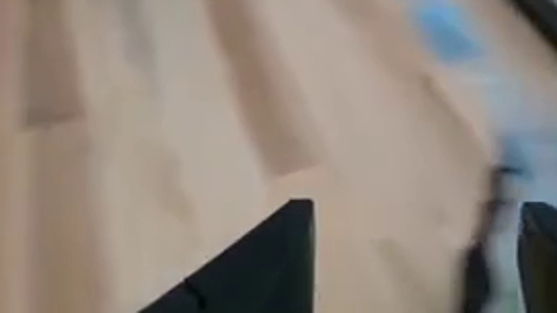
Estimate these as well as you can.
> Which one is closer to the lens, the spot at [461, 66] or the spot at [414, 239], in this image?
the spot at [414, 239]
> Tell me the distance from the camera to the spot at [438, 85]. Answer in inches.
~17.4 in
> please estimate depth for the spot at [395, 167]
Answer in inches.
~15.5 in
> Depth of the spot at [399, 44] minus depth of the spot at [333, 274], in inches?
~4.9 in
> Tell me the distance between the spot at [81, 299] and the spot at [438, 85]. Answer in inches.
~10.0 in
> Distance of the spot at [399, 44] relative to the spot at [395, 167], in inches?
~4.6 in
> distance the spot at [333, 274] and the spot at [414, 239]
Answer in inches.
~1.9 in
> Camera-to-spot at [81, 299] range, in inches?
~13.7 in
